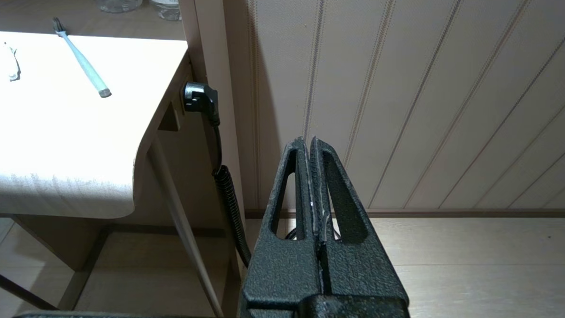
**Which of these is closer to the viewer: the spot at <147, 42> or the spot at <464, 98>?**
spot at <147, 42>

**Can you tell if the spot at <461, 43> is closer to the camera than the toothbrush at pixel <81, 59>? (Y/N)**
N.

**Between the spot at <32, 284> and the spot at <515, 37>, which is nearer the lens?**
spot at <515, 37>

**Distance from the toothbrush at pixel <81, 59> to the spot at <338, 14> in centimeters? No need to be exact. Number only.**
47

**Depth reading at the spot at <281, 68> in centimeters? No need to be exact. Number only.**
71

